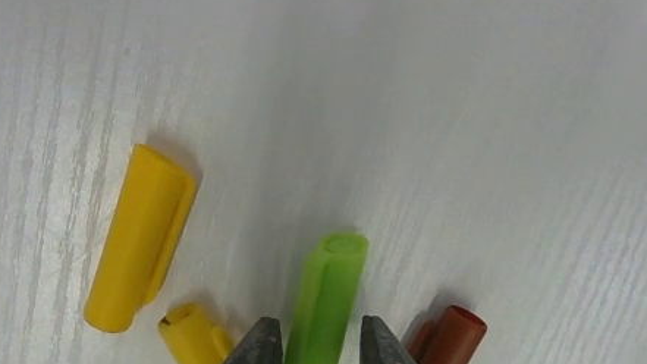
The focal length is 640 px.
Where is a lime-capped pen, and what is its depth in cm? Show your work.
Position in the image: (338, 257)
Opposite edges: (295, 310), (346, 324)
Span in the image = sqrt((346 - 295)^2 + (324 - 310)^2) = 53 px
Physical span ≈ 1.2 cm
Depth = focal length * physical span / span in the image = 640 * 1.2 / 53 = 14.5 cm
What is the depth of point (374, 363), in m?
0.11
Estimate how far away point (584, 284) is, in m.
0.16
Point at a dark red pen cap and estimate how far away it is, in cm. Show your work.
Position in the image: (445, 341)
Opposite edges: (421, 327), (472, 357)
Span in the image = sqrt((472 - 421)^2 + (357 - 327)^2) = 59 px
Physical span ≈ 1.4 cm
Depth = focal length * physical span / span in the image = 640 * 1.4 / 59 = 15.2 cm
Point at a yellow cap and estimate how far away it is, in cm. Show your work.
Position in the image: (160, 187)
Opposite edges: (114, 332), (168, 158)
Span in the image = sqrt((168 - 114)^2 + (332 - 158)^2) = 182 px
Physical span ≈ 4.1 cm
Depth = focal length * physical span / span in the image = 640 * 4.1 / 182 = 14.4 cm
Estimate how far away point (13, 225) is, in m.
0.14
